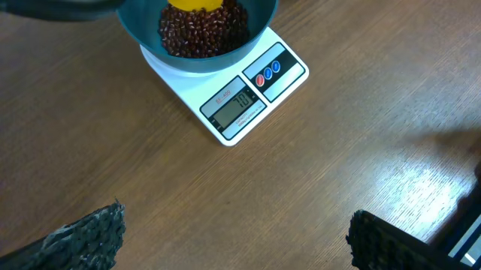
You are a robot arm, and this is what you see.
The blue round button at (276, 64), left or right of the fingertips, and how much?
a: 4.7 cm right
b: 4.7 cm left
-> a
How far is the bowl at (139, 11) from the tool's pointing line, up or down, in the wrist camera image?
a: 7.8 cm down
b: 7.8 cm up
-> b
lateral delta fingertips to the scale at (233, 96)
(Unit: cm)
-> 1.0 cm left
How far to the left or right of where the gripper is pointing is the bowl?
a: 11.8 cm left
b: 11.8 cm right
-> a
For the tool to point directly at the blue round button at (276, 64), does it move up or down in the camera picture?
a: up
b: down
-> a
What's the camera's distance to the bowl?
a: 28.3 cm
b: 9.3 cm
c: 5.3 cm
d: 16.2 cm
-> a
